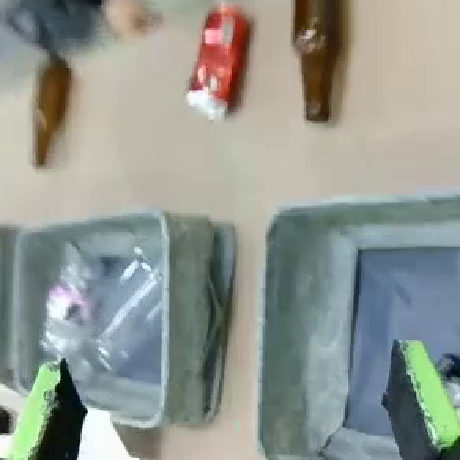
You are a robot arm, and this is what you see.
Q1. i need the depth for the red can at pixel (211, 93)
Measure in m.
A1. 0.638 metres

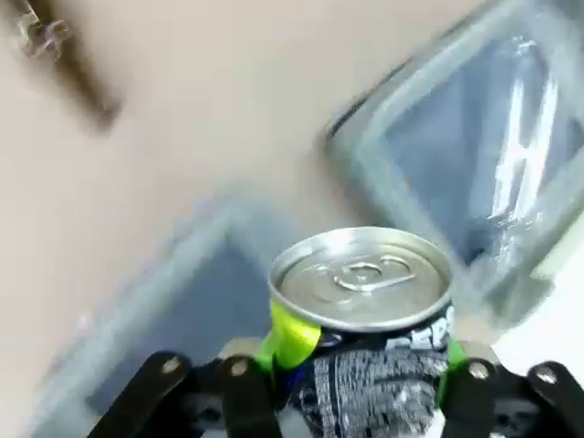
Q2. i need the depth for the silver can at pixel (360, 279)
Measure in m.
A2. 0.123 metres

